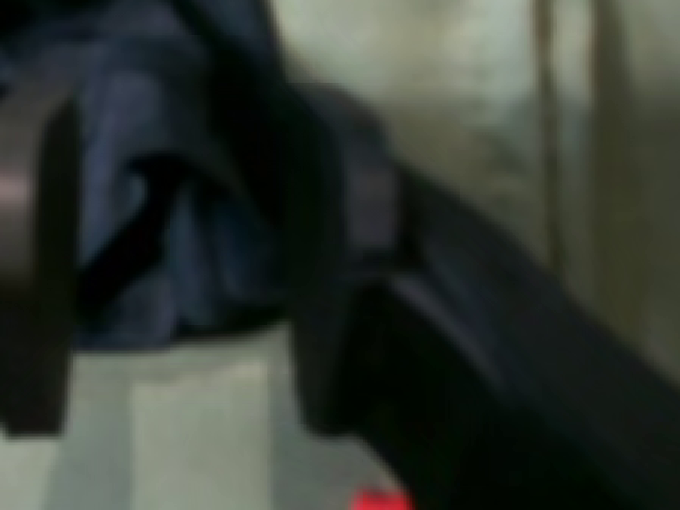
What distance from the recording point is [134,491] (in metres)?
0.17

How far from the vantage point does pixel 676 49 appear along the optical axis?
0.15 m

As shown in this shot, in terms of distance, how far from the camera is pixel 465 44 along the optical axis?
15.2cm

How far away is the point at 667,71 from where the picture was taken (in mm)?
150

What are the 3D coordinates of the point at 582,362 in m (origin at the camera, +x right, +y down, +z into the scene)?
(0.018, 0.008, 0.069)

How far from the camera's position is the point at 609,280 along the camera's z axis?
0.482 ft

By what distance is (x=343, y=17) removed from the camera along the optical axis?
155 millimetres

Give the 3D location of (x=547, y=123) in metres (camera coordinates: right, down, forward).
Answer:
(0.033, -0.022, 0.147)

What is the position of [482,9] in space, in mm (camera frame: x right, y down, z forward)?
(24, -44, 152)

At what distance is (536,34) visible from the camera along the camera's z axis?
14.9 centimetres

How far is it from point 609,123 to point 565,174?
1.3cm

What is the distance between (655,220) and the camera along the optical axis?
150mm

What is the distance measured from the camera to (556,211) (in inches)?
5.67
